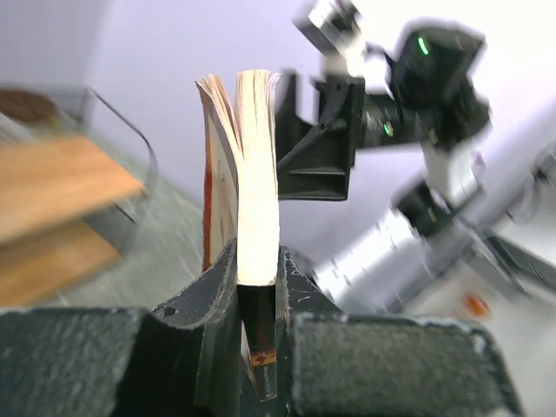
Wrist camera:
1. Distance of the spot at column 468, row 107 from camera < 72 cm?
yep
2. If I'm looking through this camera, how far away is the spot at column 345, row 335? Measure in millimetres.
32 mm
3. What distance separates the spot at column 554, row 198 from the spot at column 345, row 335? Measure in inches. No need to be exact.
39 in
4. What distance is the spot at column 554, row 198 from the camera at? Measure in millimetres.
787 mm
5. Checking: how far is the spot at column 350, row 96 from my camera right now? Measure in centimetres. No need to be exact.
26 cm
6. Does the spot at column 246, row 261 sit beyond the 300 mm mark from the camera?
nope
